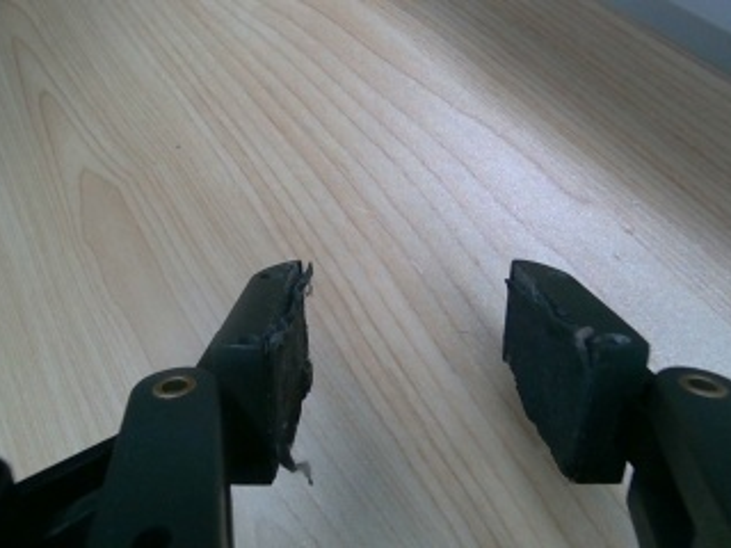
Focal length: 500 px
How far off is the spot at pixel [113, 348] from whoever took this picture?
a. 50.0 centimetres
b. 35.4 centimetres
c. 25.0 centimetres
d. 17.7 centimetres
d

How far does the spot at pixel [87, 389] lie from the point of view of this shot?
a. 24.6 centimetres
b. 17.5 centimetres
b

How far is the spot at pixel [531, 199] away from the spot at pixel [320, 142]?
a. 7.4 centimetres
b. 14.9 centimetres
a

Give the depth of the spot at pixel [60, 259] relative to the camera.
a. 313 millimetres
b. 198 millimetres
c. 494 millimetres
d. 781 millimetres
b

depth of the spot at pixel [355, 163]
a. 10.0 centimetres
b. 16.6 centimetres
b

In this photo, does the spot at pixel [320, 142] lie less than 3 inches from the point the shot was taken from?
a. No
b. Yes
a

